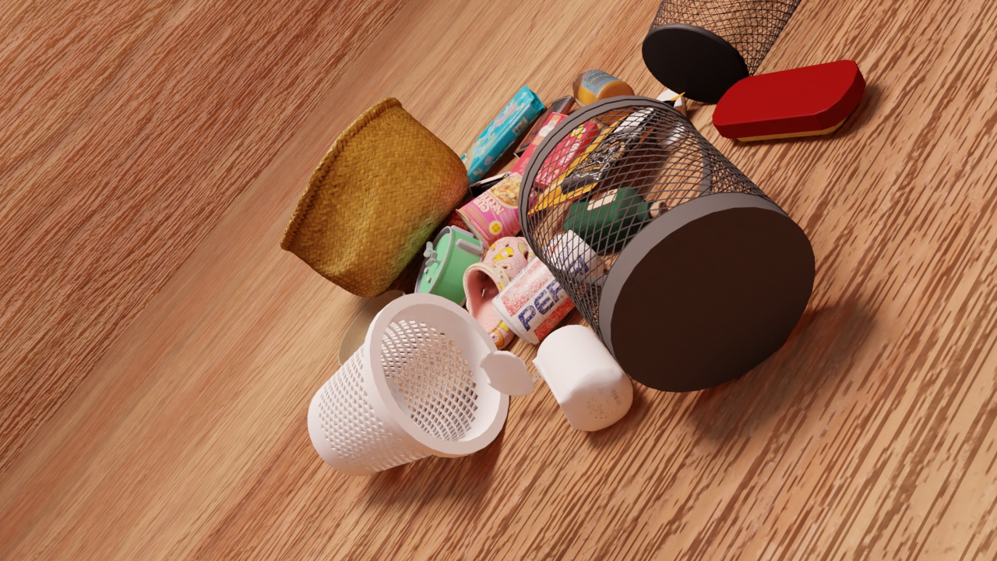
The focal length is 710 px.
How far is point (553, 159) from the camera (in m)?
1.127
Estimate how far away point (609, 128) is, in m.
0.981
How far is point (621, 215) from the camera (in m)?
0.860
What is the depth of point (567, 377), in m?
0.715
